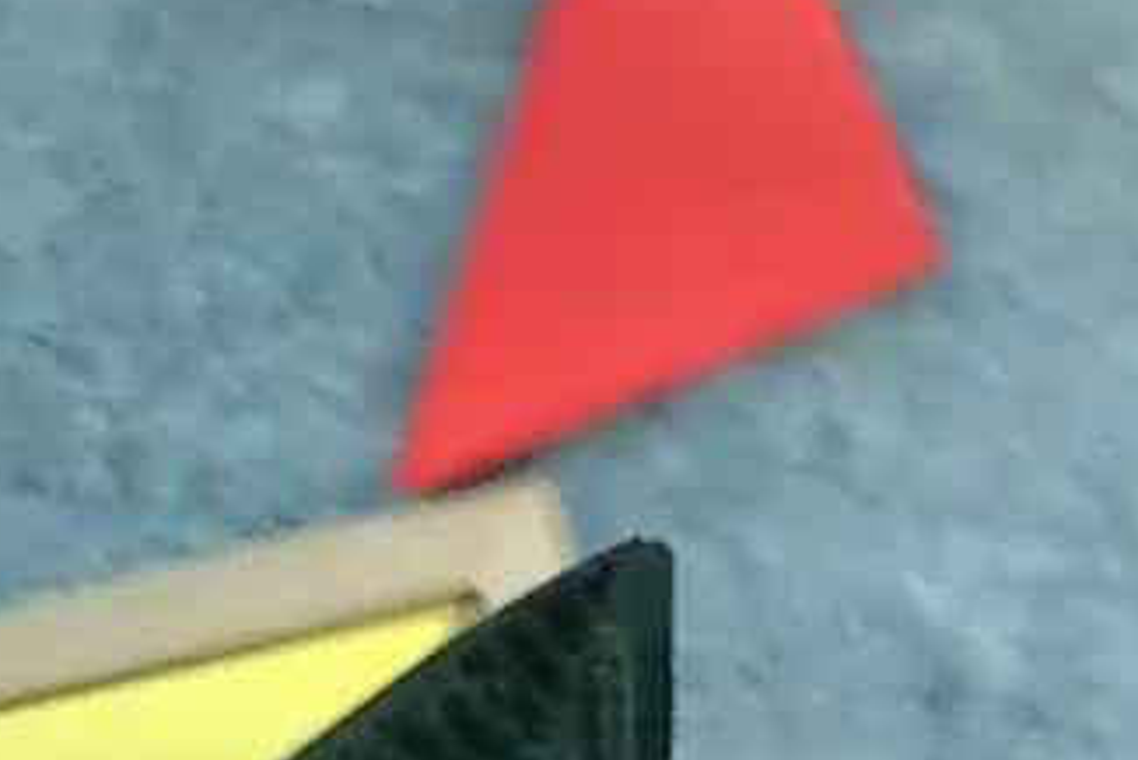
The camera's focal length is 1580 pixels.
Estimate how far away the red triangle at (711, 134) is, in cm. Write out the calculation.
True size ≈ 4.8 cm
Edge pixels: (521, 73), (925, 203)
Size in pixels = √((925 − 521)² + (203 − 73)²) = 424 px
Depth = focal length × true size / size in pixels = 1580 × 4.8 / 424 = 17.9 cm
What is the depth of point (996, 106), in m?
0.173
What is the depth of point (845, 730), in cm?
18.3
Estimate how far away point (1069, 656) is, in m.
0.178
